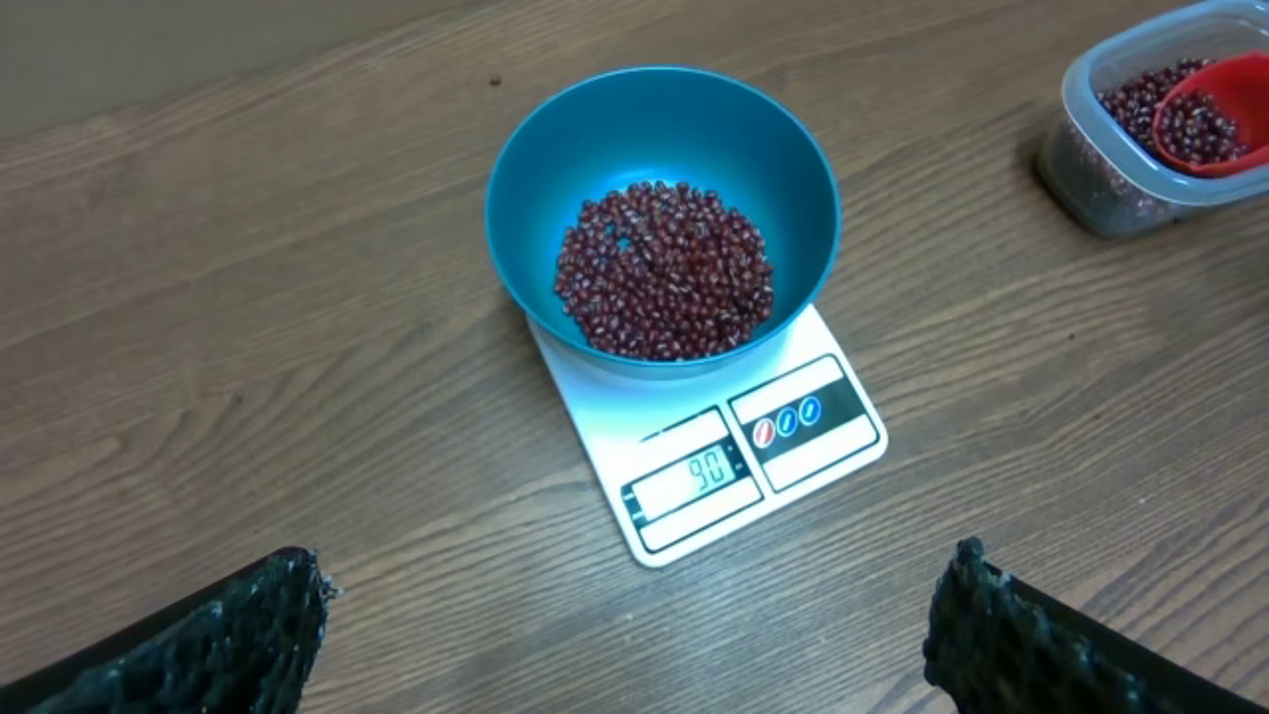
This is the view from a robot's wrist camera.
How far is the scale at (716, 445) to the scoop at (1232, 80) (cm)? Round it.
Roughly 40 cm.
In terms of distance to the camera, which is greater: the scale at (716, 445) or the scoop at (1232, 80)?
The scoop is deeper.
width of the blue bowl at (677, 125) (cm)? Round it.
I'd estimate 16 cm.
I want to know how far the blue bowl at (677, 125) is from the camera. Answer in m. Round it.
Roughly 0.36 m.
